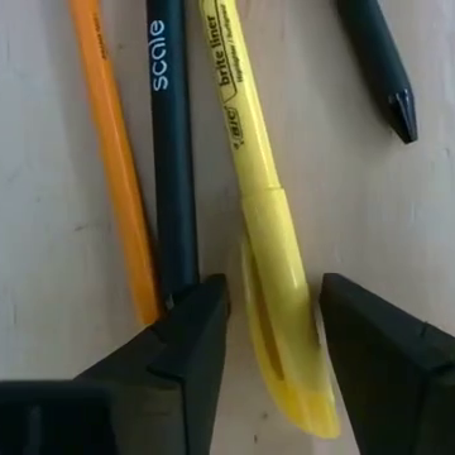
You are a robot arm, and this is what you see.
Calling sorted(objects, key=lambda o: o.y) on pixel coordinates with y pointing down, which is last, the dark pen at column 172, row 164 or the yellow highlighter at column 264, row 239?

the yellow highlighter

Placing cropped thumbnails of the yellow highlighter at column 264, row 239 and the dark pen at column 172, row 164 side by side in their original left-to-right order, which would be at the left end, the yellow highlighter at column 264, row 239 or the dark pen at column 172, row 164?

the dark pen

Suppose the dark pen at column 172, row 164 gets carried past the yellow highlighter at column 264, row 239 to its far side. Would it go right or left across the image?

right

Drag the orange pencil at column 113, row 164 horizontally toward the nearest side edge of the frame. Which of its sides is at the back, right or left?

right

